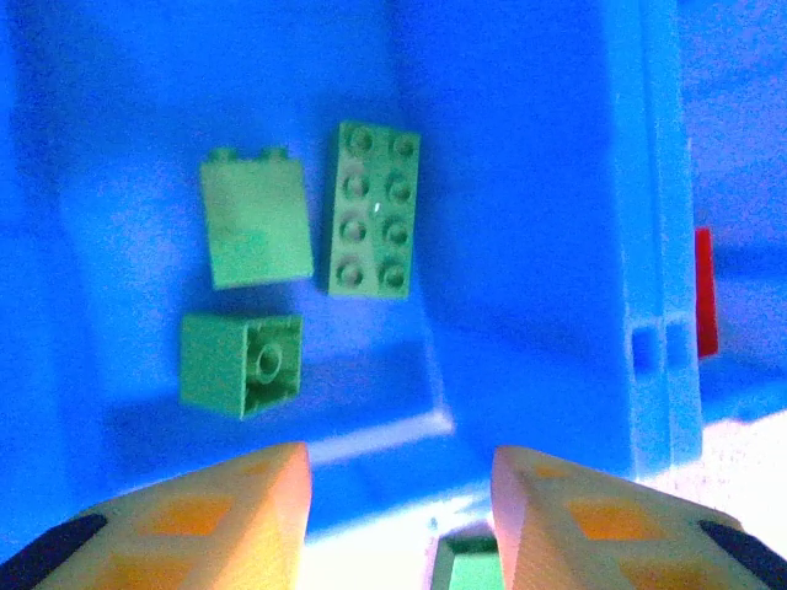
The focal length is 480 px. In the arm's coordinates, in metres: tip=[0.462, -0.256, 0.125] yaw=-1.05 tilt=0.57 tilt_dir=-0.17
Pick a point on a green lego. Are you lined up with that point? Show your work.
Green lego: at (239, 363)
Where the gripper would land: (301, 369)
Offset right in the picture ≈ -0.026 m
Offset up in the picture ≈ 0.009 m
Picture right, in the arm's axes = (cos(yaw), sin(yaw)) = (cos(-1.05), sin(-1.05)) = (0.498, -0.867)
Picture up, in the arm's axes = (-sin(yaw), cos(yaw)) = (0.867, 0.498)
Move = offset right × picture right + offset up × picture up = -0.026 × (0.498, -0.867) + 0.009 × (0.867, 0.498) = (-0.005, 0.027) m
Target = tip + move = (0.462, -0.256) + (-0.005, 0.027) = (0.457, -0.229) m
Length of the move = √((-0.005)² + 0.027²) = 0.027 m
Lined up (within 0.02 m)? 0.027 ≥ 0.02, so no
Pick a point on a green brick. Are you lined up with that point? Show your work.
Green brick: at (375, 183)
Where the gripper would land: (301, 369)
Offset right in the picture ≈ 0.024 m
Offset up in the picture ≈ 0.072 m
Picture right, in the arm's axes = (cos(yaw), sin(yaw)) = (cos(-1.05), sin(-1.05)) = (0.498, -0.867)
Picture up, in the arm's axes = (-sin(yaw), cos(yaw)) = (0.867, 0.498)
Move = offset right × picture right + offset up × picture up = 0.024 × (0.498, -0.867) + 0.072 × (0.867, 0.498) = (0.074, 0.015) m
Target = tip + move = (0.462, -0.256) + (0.074, 0.015) = (0.536, -0.241) m
Length of the move = √(0.074² + 0.015²) = 0.076 m
Lined up (within 0.02 m)? 0.076 ≥ 0.02, so no
